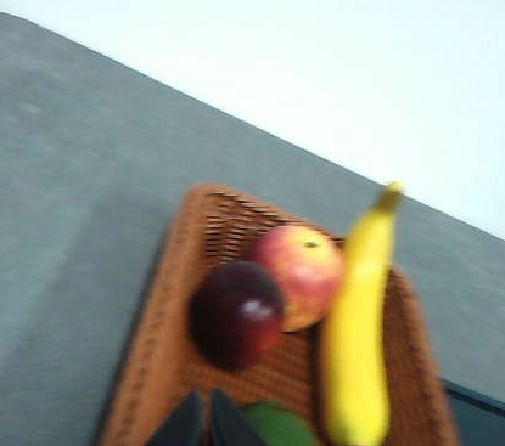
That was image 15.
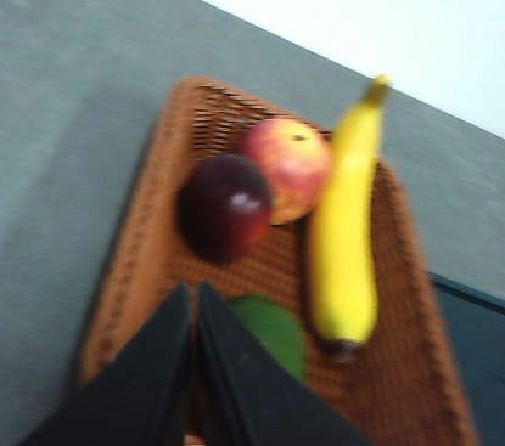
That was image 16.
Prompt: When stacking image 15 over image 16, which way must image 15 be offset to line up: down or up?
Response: up

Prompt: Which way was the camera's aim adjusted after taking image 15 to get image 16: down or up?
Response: down

